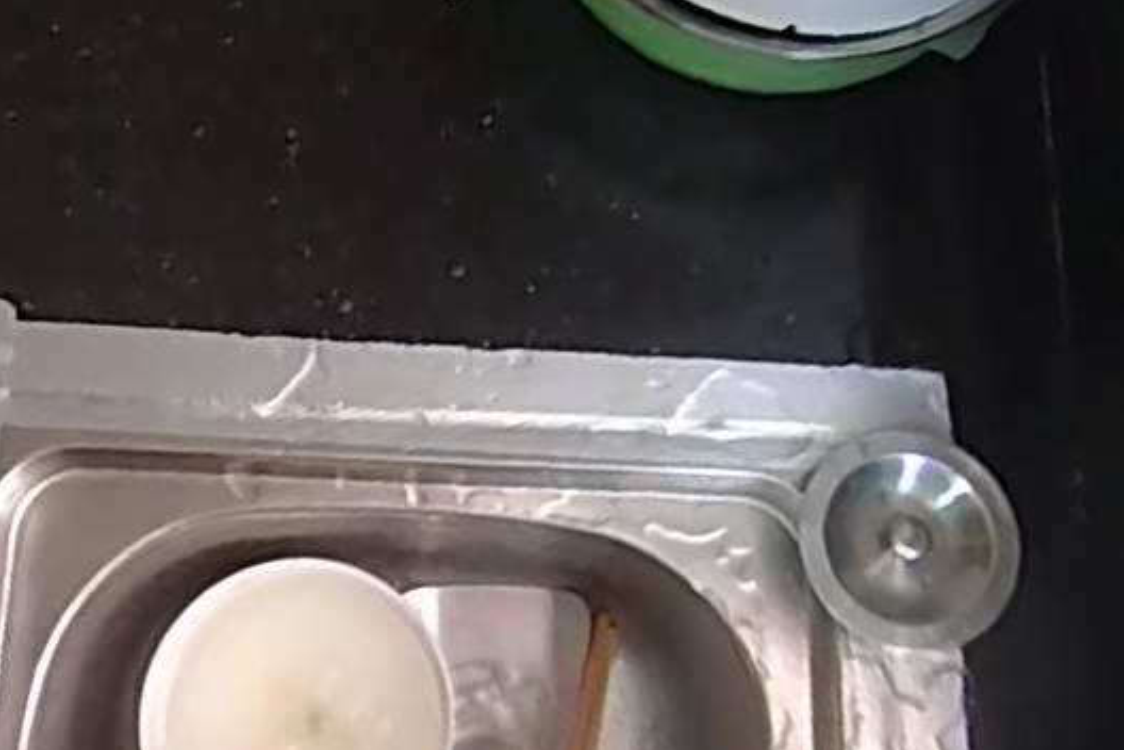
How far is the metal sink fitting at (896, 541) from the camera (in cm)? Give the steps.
Edge pixels: (797, 538), (1020, 538)
Actual size: about 9.0 cm
Size in pixels = 1020 - 797 = 223 px
Focal length: about 1380 px
Depth = focal length * actual size / size in pixels = 1380 * 9.0 / 223 = 55.7 cm
